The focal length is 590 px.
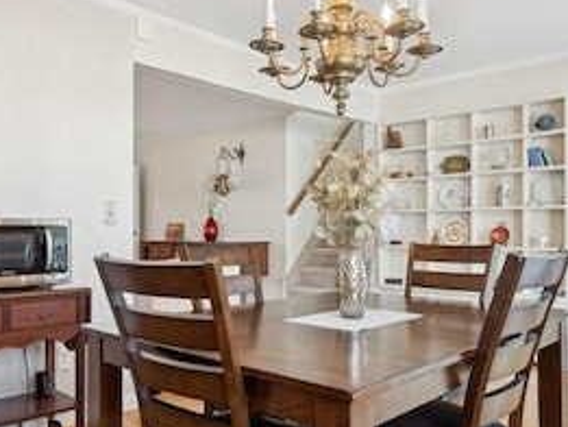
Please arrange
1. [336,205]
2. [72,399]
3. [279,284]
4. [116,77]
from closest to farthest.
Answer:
[336,205] → [72,399] → [116,77] → [279,284]

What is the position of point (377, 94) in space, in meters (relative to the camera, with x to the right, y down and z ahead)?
(0.84, -1.10, 5.65)

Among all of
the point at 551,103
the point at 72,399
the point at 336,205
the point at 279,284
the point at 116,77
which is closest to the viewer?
the point at 336,205

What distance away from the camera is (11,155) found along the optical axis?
111 inches

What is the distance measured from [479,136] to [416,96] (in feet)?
2.28

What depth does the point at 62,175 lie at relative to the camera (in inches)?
120

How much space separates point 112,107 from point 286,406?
2.42 metres

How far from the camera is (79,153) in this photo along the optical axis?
10.3ft

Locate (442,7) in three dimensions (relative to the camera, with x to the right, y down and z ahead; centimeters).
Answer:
(92, -122, 365)

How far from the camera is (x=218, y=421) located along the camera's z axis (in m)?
1.39

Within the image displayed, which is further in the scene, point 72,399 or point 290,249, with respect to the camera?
point 290,249

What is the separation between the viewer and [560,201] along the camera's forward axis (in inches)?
189

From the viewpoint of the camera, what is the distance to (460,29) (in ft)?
13.3

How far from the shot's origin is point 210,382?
137 cm

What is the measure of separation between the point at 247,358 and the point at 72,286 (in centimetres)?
170

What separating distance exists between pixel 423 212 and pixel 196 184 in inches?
115

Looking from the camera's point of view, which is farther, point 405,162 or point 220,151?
point 220,151

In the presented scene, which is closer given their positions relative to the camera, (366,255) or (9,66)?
(366,255)

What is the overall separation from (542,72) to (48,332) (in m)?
4.11

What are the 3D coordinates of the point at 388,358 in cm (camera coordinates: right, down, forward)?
(24, 35, 147)

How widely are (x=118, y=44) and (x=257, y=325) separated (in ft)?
7.02

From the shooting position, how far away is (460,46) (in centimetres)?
447

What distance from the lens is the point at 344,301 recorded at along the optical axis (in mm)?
2093
